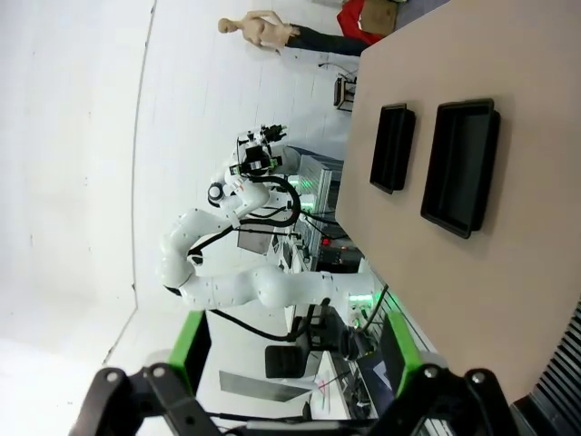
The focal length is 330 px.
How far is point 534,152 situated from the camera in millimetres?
300

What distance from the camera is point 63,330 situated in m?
3.285

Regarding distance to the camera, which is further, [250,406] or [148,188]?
[148,188]

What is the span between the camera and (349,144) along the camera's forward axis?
1.054 metres

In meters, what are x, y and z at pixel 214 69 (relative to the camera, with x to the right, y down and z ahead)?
(-0.849, -1.753, 3.263)

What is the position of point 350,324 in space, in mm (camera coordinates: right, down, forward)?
(208, 339, 1077)

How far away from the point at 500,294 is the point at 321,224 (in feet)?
5.927

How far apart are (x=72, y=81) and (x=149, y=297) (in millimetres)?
3033

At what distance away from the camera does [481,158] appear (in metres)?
0.367

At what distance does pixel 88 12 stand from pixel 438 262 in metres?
4.465

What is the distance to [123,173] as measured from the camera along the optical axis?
351.4 cm

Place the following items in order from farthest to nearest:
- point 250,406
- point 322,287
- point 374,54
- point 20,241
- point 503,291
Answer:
point 20,241 → point 250,406 → point 322,287 → point 374,54 → point 503,291

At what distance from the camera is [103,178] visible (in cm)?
349.8

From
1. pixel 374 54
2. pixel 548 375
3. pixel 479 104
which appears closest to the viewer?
pixel 548 375

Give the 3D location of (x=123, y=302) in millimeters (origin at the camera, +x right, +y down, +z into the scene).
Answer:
(-2350, 1052, 4048)

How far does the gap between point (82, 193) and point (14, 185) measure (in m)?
1.269

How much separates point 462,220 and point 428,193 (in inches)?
3.29

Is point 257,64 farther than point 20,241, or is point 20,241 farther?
point 20,241

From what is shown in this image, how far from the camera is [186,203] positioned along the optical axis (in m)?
3.721

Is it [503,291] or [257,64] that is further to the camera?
[257,64]

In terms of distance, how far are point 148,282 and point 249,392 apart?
315.2cm

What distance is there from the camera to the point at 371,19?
257.5 centimetres

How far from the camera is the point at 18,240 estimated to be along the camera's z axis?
358.7cm
